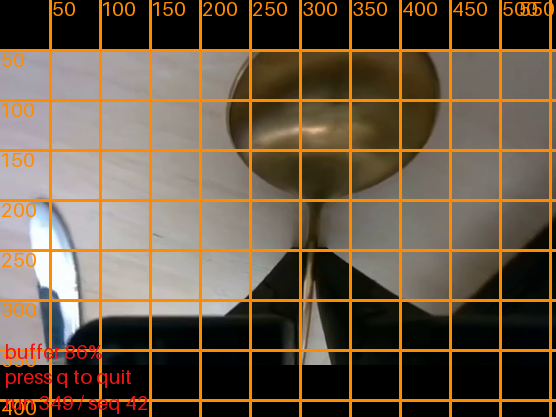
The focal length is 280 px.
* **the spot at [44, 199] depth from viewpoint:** 103 mm
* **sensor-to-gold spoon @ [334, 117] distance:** 79 mm
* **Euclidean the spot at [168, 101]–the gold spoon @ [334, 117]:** 49 mm
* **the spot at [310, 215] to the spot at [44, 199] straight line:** 98 mm
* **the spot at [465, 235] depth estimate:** 95 mm
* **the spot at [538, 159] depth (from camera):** 81 mm
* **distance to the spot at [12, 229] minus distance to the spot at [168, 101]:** 29 mm
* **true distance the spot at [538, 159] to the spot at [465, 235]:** 30 mm
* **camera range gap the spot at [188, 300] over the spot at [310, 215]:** 27 mm
